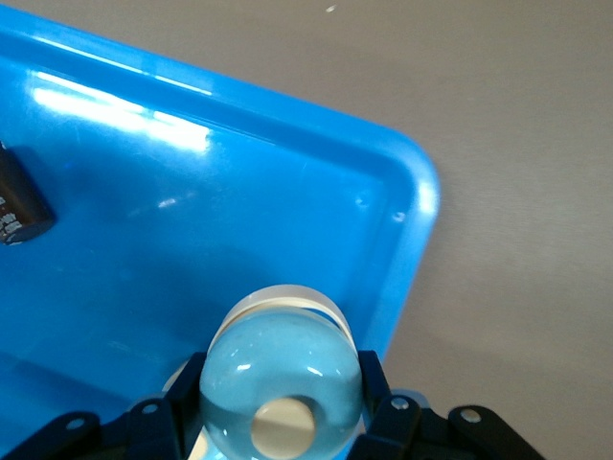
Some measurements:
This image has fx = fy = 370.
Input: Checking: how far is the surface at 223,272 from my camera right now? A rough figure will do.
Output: Its depth is about 234 mm.
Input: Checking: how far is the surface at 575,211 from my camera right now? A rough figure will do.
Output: Its depth is about 215 mm.
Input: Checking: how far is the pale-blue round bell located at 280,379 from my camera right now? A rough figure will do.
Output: Its depth is about 113 mm.
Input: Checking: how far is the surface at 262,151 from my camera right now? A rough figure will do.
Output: Its depth is about 224 mm.
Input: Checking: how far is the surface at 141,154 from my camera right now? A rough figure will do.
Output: Its depth is about 231 mm.
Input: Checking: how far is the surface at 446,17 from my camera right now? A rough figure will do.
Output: Its depth is about 212 mm.
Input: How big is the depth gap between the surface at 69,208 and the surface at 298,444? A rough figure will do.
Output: Roughly 130 mm farther from the camera.
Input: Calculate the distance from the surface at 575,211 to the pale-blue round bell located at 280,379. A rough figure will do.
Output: They're about 203 mm apart.
